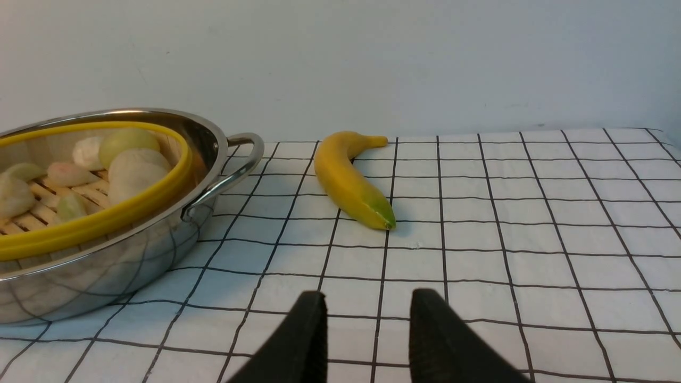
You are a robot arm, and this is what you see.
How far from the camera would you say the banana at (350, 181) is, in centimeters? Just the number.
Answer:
41.9
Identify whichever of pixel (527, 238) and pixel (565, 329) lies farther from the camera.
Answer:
pixel (527, 238)
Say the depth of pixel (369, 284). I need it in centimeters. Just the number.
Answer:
34.5
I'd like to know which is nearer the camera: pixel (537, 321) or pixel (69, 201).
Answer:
pixel (537, 321)
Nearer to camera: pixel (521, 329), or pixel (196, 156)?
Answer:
pixel (521, 329)
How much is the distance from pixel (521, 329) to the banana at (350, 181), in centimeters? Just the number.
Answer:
18.6
